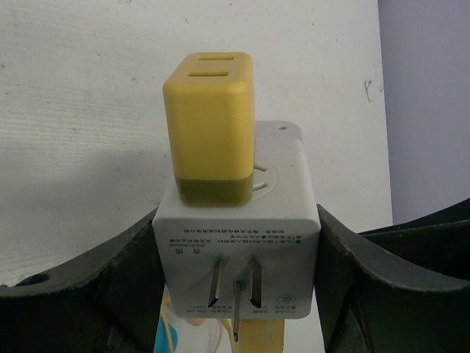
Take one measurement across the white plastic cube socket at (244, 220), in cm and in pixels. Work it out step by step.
Physical span ≈ 5.6 cm
Endpoints: (154, 220), (319, 220)
Span in the image = 319 − 154 = 165 px
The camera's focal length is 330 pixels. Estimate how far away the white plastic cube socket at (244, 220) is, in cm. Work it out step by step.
Depth = focal length × physical span / span in the image = 330 × 5.6 / 165 = 11.2 cm
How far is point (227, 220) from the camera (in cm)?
10.9
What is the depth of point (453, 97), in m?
0.679
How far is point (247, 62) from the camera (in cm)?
11.6
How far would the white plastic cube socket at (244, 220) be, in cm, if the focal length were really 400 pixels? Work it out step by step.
Depth = focal length × physical span / span in the image = 400 × 5.6 / 165 = 13.6 cm
